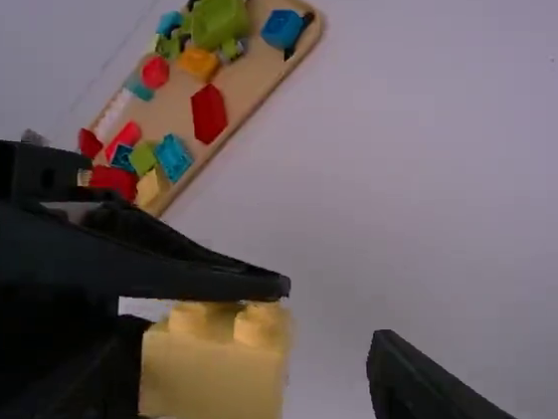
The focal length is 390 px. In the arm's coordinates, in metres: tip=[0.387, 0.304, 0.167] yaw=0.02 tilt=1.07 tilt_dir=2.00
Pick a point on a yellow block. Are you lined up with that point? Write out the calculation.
Yellow block: at (212, 379)
Going straight down, the gripper lands at: (247, 353)
Gap right in the picture ~ -0.003 m
Gap up in the picture ~ -0.006 m
Picture right, in the arm's axes = (cos(yaw), sin(yaw)) = (cos(0.02), sin(0.02)) = (1.000, 0.020)
Picture up, in the arm's axes = (-sin(yaw), cos(yaw)) = (-0.020, 1.000)
Move = gap right * picture right + gap up * picture up = -0.003 * (1.000, 0.020) + (-0.006) * (-0.020, 1.000) = (-0.003, -0.006) m
New position = tip + move = (0.387, 0.304) + (-0.003, -0.006) = (0.384, 0.298) m
Length of the move = sqrt((-0.003)**2 + (-0.006)**2) = 0.007 m
Lined up (within 0.02 m)? 0.007 < 0.02, so yes
